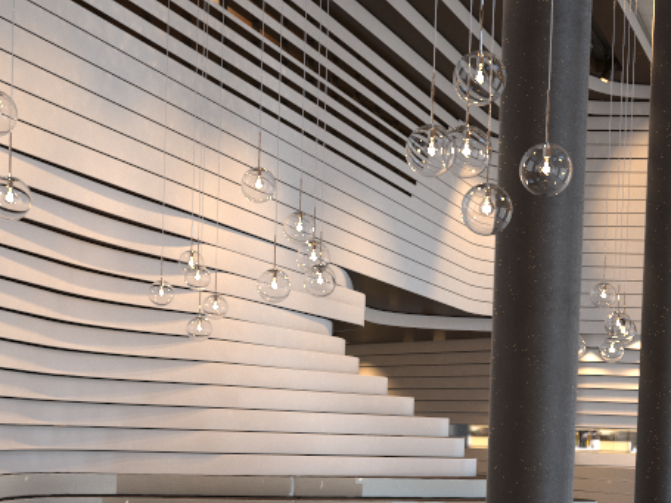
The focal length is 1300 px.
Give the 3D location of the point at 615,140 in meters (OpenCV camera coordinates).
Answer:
(3.74, -1.45, 17.76)

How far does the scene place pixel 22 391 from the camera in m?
8.86

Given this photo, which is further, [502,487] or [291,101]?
[291,101]

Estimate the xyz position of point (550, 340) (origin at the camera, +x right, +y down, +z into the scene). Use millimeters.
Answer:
(902, 367, 5441)

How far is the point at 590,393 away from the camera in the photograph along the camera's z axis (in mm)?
17955

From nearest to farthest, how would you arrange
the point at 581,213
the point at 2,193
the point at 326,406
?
the point at 2,193 → the point at 581,213 → the point at 326,406

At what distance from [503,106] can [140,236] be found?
172 inches

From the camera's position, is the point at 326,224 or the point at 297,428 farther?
the point at 326,224

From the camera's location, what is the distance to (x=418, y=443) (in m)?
11.4

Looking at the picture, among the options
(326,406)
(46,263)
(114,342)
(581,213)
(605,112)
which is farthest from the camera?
(605,112)

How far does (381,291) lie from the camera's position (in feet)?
49.0

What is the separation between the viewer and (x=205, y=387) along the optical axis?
10.2m

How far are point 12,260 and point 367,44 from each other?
6470 millimetres

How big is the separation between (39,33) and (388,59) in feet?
21.6

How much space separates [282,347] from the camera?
11195 mm

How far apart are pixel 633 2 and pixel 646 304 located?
6265 mm

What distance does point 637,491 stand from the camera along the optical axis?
31.3ft

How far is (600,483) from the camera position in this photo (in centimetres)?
1767

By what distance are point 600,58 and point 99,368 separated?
951cm

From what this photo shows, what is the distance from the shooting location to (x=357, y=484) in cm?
1062

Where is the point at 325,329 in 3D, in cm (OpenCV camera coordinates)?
(-10, 73, 1230)

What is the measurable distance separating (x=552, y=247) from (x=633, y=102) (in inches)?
500

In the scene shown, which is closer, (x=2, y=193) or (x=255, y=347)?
(x=2, y=193)
